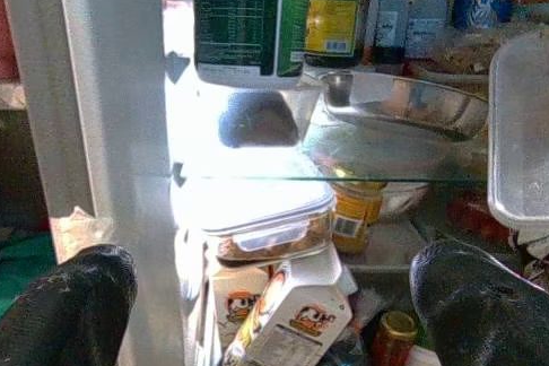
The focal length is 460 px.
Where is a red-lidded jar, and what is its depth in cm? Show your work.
Location: (395, 337)
Endpoints: (372, 350), (407, 358)
Size in the image = √((407 − 372)² + (358 − 350)²) = 36 px
True size ≈ 3.6 cm
Depth = focal length × true size ÷ size in the image = 460 × 3.6 ÷ 36 = 46.0 cm
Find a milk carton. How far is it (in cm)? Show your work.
Location: (299, 314)
Endpoints: (255, 305), (322, 355)
Size in the image = √((322 − 255)² + (355 − 305)²) = 84 px
True size ≈ 8.4 cm
Depth = focal length × true size ÷ size in the image = 460 × 8.4 ÷ 84 = 46.0 cm
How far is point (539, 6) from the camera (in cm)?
51.3
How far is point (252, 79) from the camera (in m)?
0.330
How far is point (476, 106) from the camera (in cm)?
37.1
